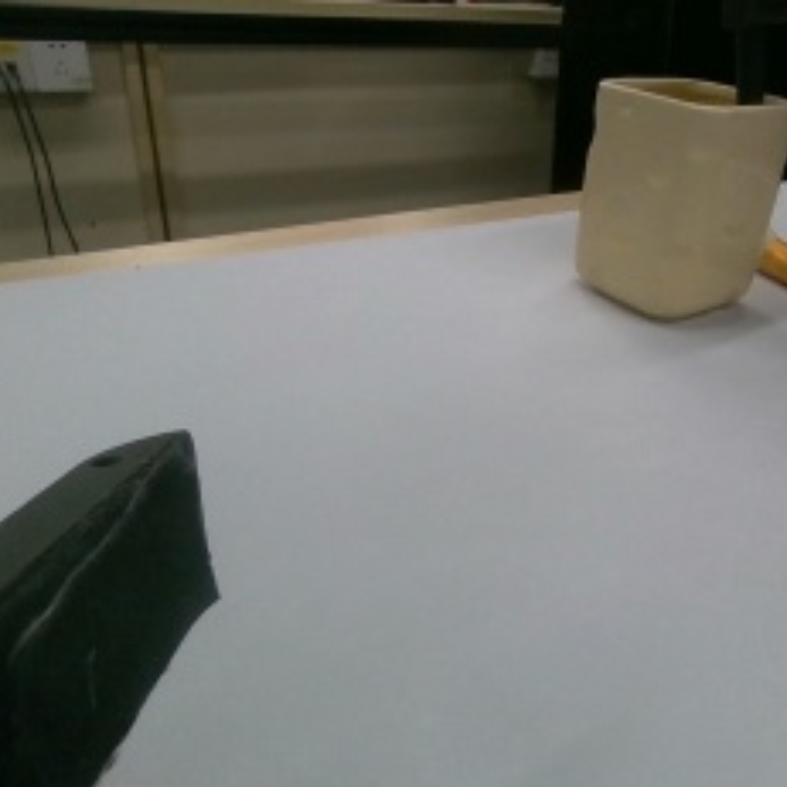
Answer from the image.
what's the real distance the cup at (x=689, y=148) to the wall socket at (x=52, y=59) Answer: 1271 millimetres
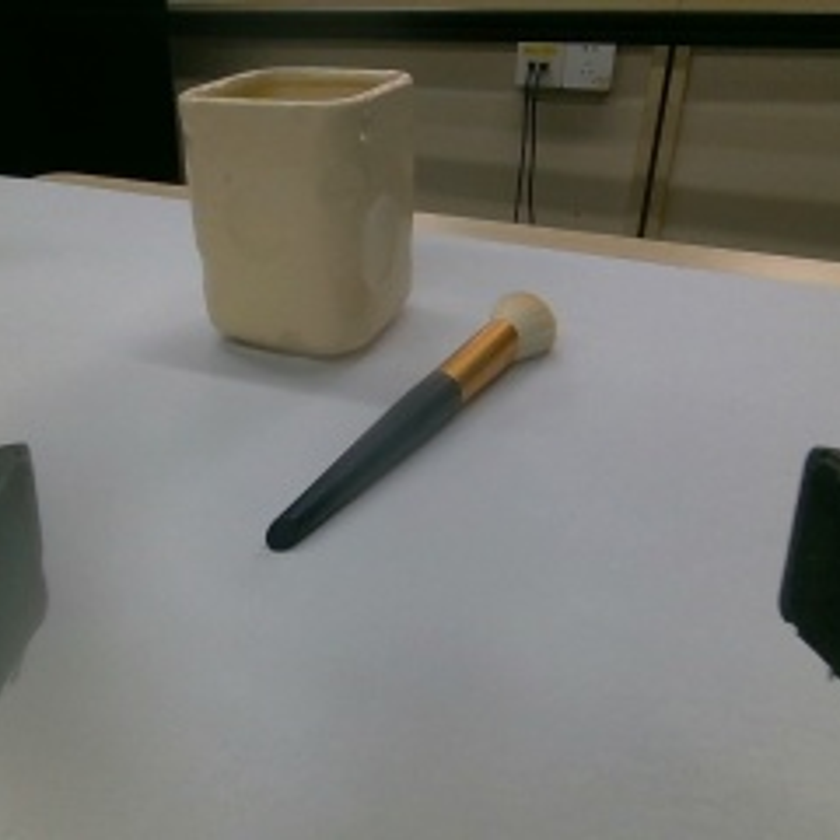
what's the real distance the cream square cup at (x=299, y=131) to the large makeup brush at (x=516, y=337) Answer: 119 millimetres
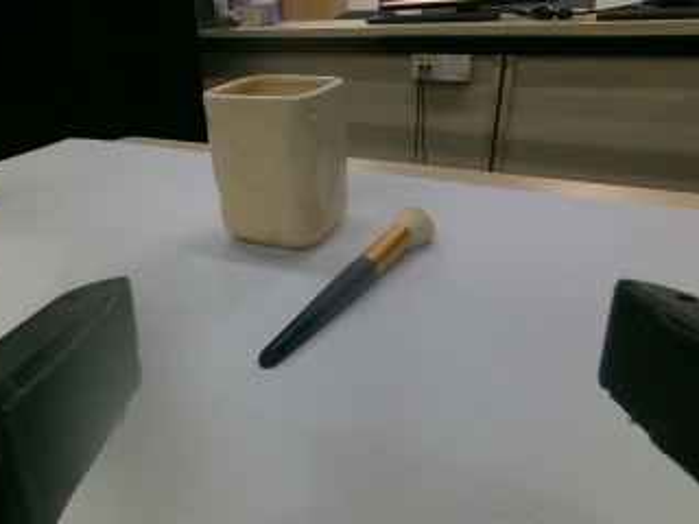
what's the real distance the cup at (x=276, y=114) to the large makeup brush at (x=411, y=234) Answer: 121 millimetres
